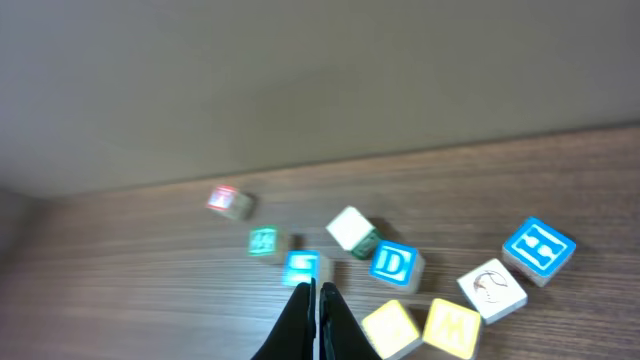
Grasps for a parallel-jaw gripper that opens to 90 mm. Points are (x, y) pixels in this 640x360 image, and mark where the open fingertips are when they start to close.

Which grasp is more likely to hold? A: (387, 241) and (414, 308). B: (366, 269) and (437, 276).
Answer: B

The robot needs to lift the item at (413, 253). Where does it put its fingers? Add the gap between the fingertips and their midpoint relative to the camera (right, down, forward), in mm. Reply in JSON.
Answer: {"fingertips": [[380, 292], [421, 246]], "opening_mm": 50, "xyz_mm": [68, 73, 262]}

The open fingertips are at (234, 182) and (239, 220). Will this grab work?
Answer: No

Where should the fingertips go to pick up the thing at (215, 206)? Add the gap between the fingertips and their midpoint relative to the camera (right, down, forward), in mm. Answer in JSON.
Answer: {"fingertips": [[229, 227], [239, 185]], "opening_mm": 54, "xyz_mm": [-97, 31, 384]}

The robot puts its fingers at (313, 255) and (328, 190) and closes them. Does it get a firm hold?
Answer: No

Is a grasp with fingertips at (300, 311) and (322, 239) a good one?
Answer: Yes

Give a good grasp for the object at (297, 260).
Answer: [[298, 304], [327, 245]]

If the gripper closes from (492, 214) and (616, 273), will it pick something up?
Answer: Yes

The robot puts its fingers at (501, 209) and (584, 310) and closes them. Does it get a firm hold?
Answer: Yes

